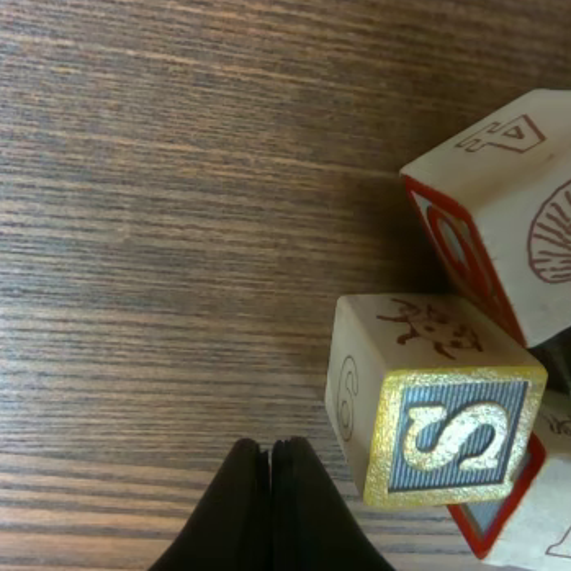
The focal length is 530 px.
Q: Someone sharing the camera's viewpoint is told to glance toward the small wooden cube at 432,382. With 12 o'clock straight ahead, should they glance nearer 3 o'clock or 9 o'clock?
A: 3 o'clock
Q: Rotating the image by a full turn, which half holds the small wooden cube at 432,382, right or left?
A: right
